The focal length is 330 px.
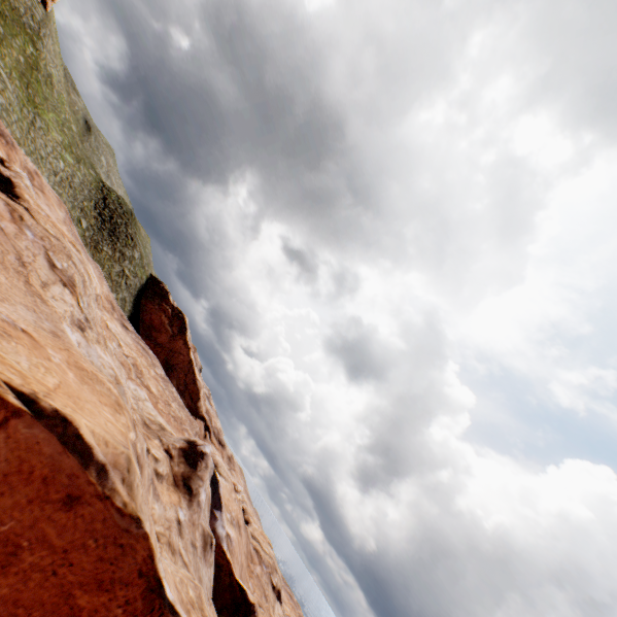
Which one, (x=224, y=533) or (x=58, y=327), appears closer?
(x=58, y=327)

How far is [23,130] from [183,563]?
140 feet

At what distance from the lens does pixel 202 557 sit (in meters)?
21.9

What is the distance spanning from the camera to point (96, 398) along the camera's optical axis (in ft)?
40.1

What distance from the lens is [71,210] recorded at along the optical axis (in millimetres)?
39940

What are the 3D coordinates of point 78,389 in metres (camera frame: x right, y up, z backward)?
(-7.70, -2.71, -11.11)

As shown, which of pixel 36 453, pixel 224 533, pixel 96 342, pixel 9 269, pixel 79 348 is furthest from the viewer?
pixel 224 533

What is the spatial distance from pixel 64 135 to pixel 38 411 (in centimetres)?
5331

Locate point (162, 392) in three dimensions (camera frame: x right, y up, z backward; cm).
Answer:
(-1511, -862, -3396)

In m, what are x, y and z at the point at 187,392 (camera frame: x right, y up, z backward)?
(-19.63, -13.56, -53.35)

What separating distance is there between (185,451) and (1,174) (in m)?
21.6

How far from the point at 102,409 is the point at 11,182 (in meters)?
18.2

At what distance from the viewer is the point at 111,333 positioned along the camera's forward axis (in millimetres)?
31636

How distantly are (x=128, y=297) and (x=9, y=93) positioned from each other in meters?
25.6

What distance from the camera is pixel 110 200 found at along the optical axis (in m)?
51.9

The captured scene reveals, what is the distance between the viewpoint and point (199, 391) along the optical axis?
5458cm

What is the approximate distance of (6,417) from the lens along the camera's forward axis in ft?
24.9

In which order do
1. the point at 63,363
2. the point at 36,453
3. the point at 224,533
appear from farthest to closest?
the point at 224,533
the point at 63,363
the point at 36,453

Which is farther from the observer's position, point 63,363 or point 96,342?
point 96,342

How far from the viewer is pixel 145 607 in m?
9.61

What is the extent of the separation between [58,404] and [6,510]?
2.41 m

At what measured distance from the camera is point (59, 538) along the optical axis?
26.9 ft

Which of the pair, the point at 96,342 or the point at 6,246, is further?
the point at 96,342
